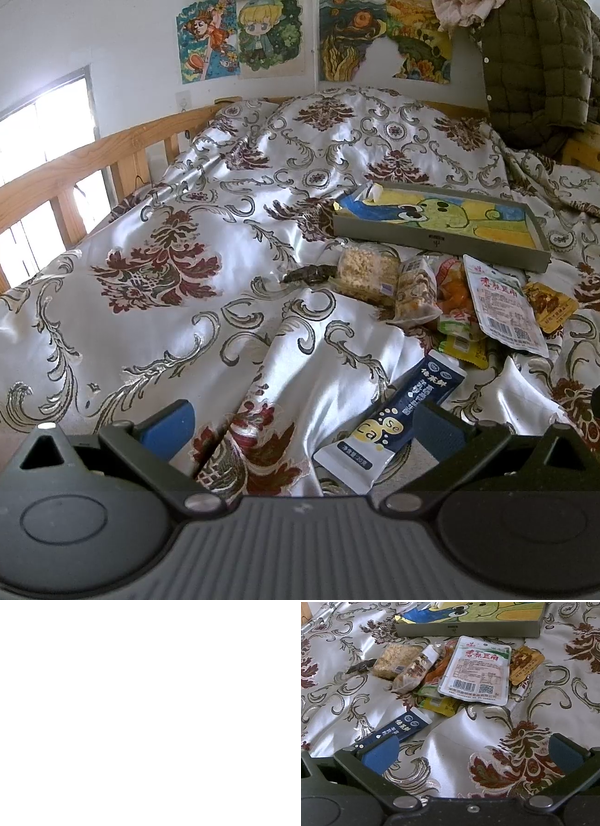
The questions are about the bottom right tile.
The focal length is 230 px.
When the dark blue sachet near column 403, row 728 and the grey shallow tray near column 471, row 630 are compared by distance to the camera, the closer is the dark blue sachet.
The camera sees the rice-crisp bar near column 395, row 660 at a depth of 43 cm.
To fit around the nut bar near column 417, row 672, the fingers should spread 3 cm.
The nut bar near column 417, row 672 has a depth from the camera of 36 cm.
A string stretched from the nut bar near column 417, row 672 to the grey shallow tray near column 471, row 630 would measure 17 cm.
